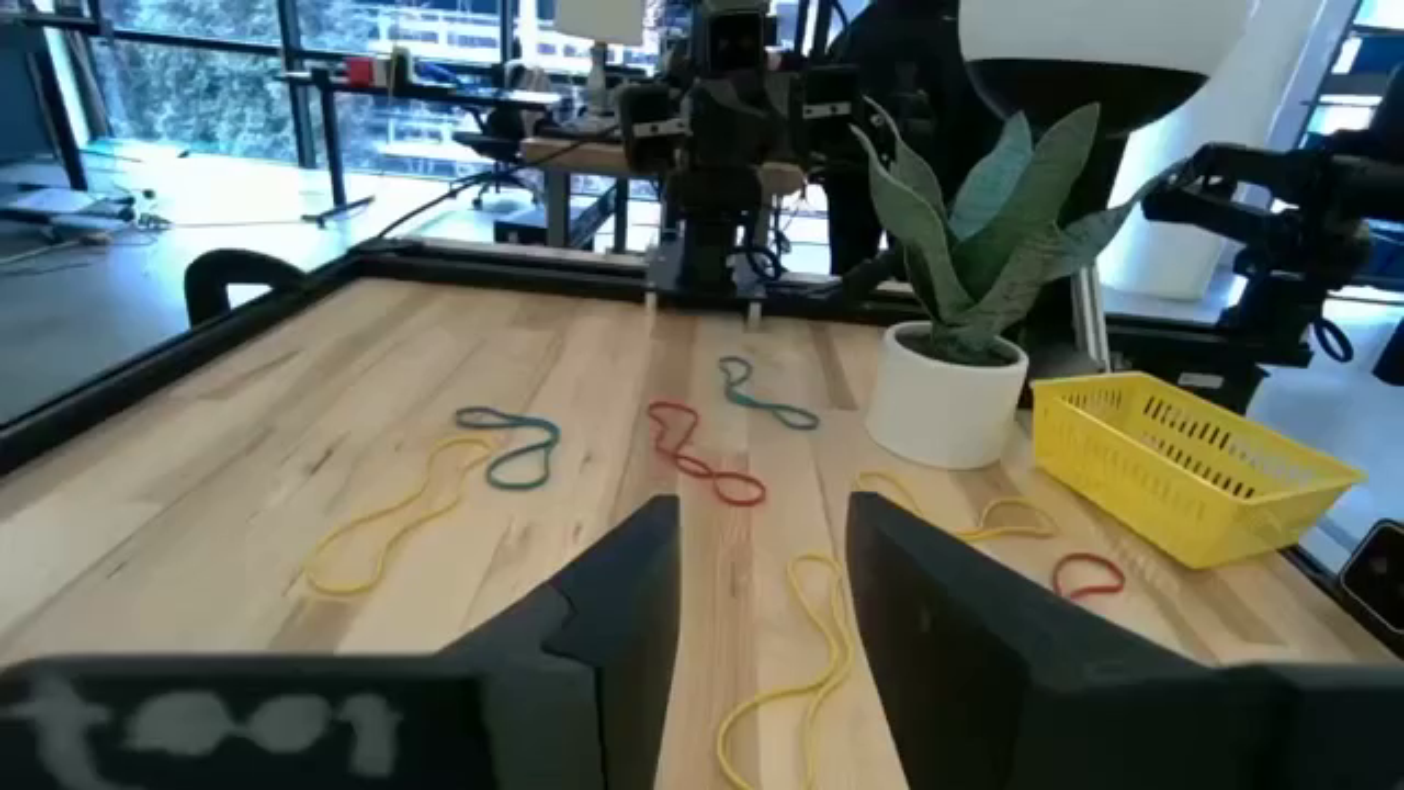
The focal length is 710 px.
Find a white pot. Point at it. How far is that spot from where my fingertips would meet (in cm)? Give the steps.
Where the fingertips would meet: at (772, 527), depth ≈ 11.0 cm
White pot: at (944, 404), depth ≈ 46.3 cm
Forward = object depth - fingertip depth = 46.3 - 11.0 = 35.3 cm
Right of the fingertips ≈ 14.5 cm
Down from the fingertips ≈ -1.8 cm
Straight-line distance = √(forward² + right² + down²) = √(35.3² + 14.5² + (-1.8)²) = 38.2 cm
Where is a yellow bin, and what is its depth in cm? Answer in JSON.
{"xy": [1187, 481], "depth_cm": 38.1}
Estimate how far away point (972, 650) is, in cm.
6.8
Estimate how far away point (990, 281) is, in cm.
43.7
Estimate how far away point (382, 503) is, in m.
0.387
